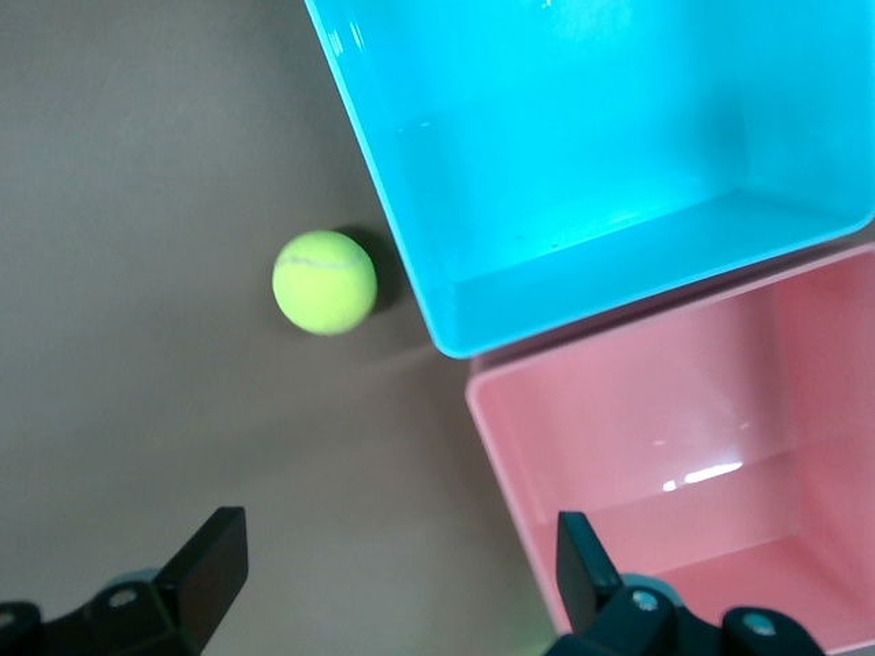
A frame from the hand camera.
Input: right or left: gripper position relative to the ball in the photo?
Output: right
Input: Which horizontal direction in the frame leads the ball to the pink bin near (706, 427)?
Output: right
Input: The pink bin near (706, 427) needs to end up where the blue bin near (579, 157) is; how far left/right, up/down and forward/back should it go by the camera's axes? Give it in inches. Use signs: + is right and up and forward.
Output: [-5.1, +7.9, -3.3]
Input: On screen, is the ball positioned down or up compared with the blue bin near (579, 157)?
Output: down
Input: do the fingertips undershoot the ball when the gripper goes 10 inches forward? (Y/N)
Output: N
